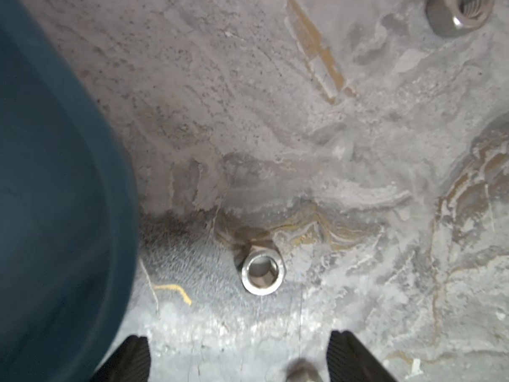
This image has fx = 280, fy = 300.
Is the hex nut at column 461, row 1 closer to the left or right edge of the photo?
Right.
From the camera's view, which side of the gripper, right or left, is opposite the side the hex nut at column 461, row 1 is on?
Left.
